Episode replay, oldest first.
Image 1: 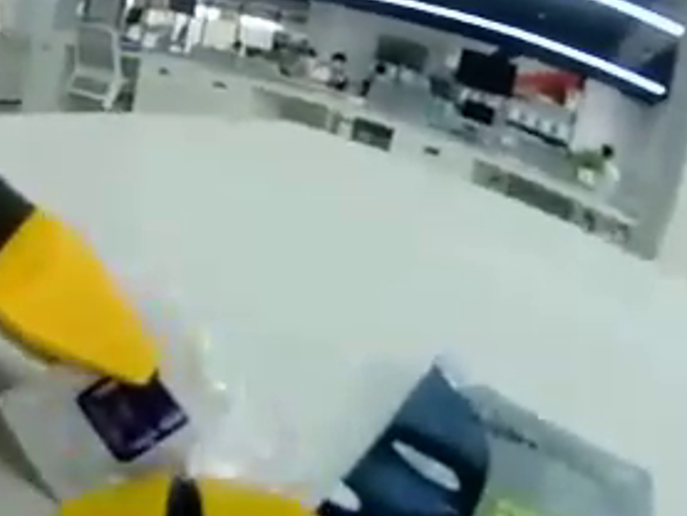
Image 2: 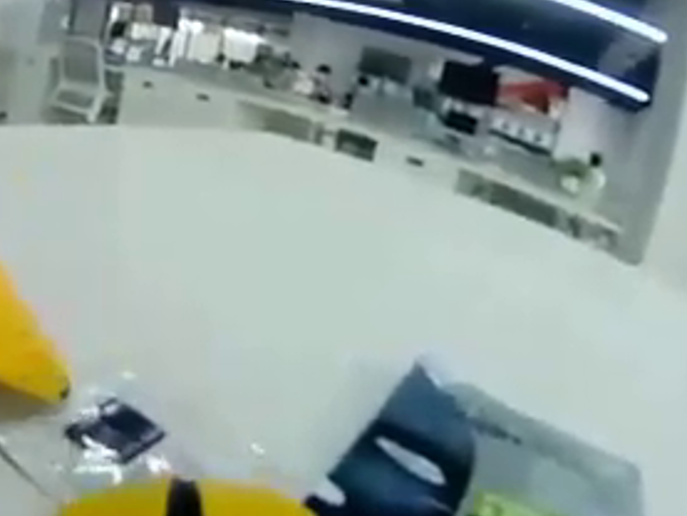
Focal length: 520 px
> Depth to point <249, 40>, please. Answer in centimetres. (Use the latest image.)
514.8
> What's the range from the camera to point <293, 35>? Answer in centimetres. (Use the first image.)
514.9
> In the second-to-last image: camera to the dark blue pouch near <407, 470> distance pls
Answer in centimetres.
15.5
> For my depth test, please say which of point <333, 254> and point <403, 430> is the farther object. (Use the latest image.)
point <333, 254>
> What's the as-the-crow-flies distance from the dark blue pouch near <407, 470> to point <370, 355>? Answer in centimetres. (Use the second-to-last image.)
7.9
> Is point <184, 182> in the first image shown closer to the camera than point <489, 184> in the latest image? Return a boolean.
True
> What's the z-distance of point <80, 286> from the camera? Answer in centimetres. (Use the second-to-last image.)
11.0
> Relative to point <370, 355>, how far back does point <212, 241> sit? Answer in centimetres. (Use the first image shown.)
6.7
